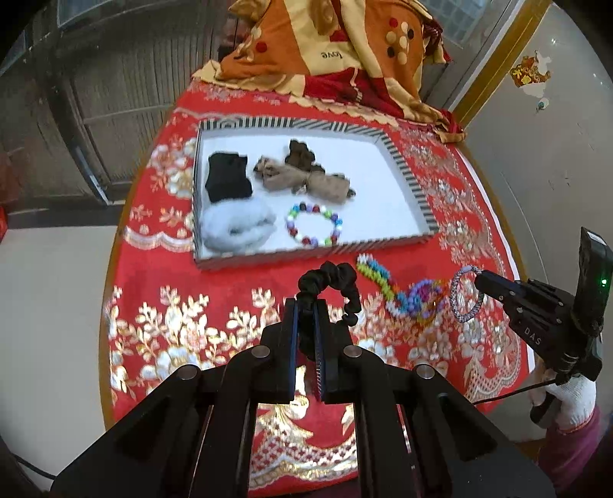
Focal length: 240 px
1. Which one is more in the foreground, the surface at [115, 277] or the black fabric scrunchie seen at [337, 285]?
the black fabric scrunchie seen at [337, 285]
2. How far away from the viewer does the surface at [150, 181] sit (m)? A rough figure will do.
roughly 0.26 metres
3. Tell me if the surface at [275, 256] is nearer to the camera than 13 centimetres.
no
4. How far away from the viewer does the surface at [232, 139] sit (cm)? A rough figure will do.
roughly 33 centimetres
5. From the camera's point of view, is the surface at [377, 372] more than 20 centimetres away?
no
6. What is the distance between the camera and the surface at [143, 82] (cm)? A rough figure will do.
roughly 53 centimetres
